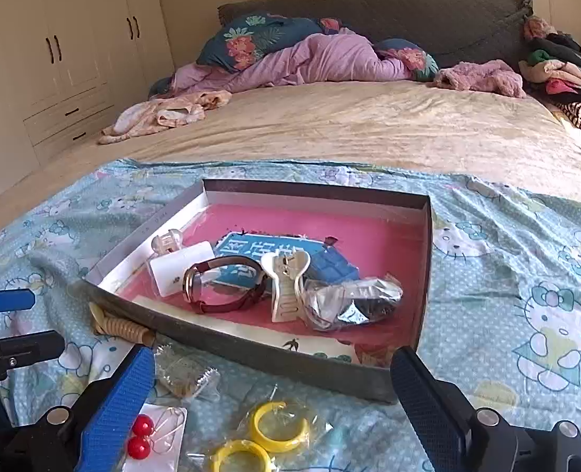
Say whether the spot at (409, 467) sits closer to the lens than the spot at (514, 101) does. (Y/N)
Y

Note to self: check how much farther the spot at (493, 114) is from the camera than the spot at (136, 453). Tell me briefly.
I'd say 648mm.

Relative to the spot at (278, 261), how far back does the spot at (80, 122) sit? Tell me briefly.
1677mm, approximately.

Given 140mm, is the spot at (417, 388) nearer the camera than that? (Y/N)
Y

